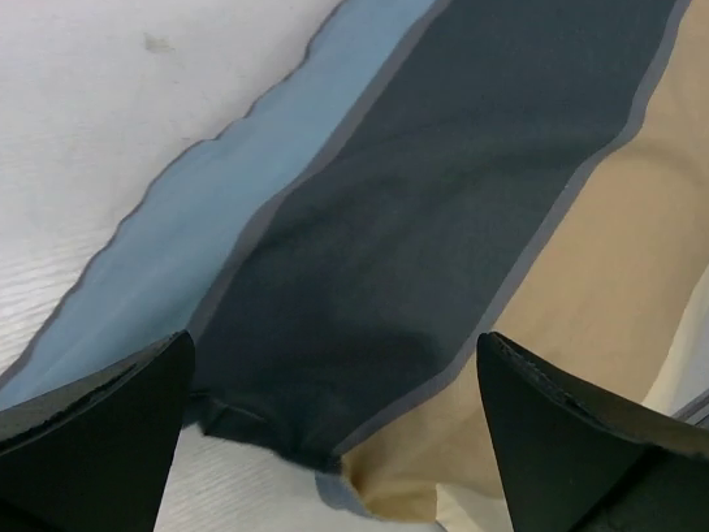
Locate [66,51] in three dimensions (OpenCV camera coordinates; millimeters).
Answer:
(-180, -135, 322)

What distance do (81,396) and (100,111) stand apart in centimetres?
28.3

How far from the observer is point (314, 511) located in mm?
345

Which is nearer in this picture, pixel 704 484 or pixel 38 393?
pixel 704 484

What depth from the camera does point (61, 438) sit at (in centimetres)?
8.2

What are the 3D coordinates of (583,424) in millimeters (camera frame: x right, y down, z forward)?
(37, 26, 81)

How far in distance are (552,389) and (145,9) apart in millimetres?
362

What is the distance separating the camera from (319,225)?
31.1 cm

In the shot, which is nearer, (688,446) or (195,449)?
(688,446)

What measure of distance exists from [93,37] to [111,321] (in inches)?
7.22

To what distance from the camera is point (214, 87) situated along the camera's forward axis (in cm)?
35.7

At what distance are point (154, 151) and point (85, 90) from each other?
5.4 centimetres

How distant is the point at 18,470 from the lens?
0.071 metres

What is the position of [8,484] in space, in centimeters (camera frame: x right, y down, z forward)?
(-4.8, 3.0, 6.9)

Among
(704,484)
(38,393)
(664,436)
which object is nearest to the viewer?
(704,484)

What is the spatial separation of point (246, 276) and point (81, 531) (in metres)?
0.228

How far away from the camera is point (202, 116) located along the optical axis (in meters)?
0.351

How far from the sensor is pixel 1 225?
294 millimetres

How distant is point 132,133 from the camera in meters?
0.331

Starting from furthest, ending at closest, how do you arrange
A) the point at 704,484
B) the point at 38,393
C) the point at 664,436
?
the point at 38,393, the point at 664,436, the point at 704,484

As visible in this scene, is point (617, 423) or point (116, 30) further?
point (116, 30)

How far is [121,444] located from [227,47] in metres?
0.327

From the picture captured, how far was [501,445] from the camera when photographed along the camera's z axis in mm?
126
